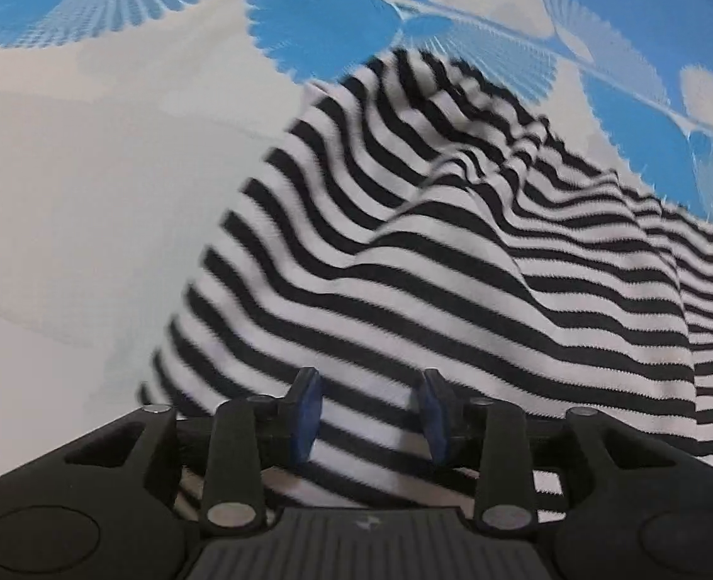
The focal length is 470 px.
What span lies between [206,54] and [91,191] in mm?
117

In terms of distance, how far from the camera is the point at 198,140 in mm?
230

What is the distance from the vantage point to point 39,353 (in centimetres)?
17.2

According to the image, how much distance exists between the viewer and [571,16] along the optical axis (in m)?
0.375

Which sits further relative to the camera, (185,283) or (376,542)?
(185,283)

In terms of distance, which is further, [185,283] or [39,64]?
[39,64]

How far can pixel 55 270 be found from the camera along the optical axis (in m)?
0.188

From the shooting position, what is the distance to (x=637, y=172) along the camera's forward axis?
0.949 ft

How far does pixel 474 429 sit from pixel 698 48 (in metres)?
0.640

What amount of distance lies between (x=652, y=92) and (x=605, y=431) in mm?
403

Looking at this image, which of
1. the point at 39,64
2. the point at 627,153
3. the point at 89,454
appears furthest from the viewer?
the point at 627,153

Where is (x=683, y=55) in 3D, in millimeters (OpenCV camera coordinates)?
(388, -277, 408)

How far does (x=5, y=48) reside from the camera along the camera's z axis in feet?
0.778

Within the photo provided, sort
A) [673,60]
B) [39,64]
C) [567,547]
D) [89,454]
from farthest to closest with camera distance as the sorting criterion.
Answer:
1. [673,60]
2. [39,64]
3. [89,454]
4. [567,547]

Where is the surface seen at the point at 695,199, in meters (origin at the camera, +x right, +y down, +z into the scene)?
(0.265, -0.068, 0.294)

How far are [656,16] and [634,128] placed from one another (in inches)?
12.09

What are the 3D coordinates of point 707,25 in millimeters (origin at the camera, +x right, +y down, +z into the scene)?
(551, -412, 497)

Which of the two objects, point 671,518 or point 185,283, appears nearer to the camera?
point 671,518

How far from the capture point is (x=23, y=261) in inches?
7.34

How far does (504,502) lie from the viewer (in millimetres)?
65

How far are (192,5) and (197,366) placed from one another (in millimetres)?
263

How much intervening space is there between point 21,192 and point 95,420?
0.426ft

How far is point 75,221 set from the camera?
0.199 m
